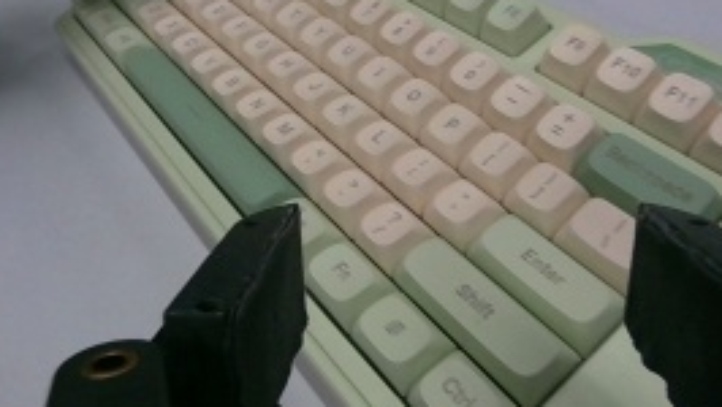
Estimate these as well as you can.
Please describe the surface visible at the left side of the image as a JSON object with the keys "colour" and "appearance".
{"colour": "pale greyish lavender", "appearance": "smooth and plain"}
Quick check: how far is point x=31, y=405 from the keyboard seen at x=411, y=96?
155mm.
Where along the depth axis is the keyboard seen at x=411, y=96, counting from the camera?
195mm.
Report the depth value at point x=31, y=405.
193mm.
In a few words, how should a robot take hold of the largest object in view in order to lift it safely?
Grip the outer frame, avoiding the keys.
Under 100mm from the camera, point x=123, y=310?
No.
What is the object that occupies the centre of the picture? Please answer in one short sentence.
It is a computer keyboard with cream and green keys.
